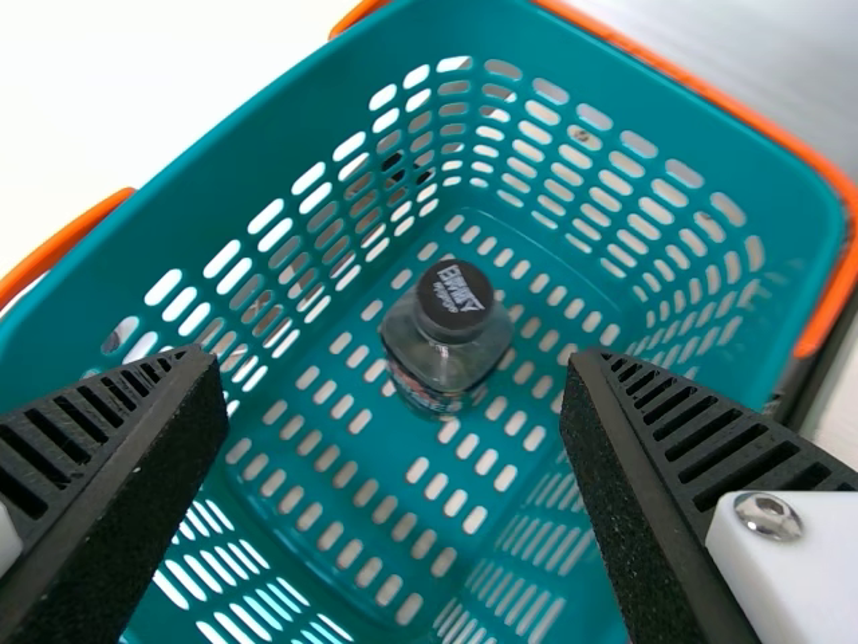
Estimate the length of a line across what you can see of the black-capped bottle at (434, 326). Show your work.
Physical size ≈ 6.4 cm
Edges: (403, 295), (485, 378)
Size in the image = sqrt((485 - 403)^2 + (378 - 295)^2) = 117 px
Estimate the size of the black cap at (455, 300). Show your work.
Physical size ≈ 4.1 cm
Edges: (455, 259), (455, 342)
Size in the image = 342 - 259 = 83 px
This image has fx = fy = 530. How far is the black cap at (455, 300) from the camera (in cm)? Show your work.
Distance = focal length * physical size / size in the image = 530 * 4.1 / 83 = 26.2 cm
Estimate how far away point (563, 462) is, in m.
0.339
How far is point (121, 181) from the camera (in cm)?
45.0
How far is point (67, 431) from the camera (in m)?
0.084
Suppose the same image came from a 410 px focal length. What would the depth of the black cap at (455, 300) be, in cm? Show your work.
Distance = focal length * physical size / size in the image = 410 * 4.1 / 83 = 20.3 cm
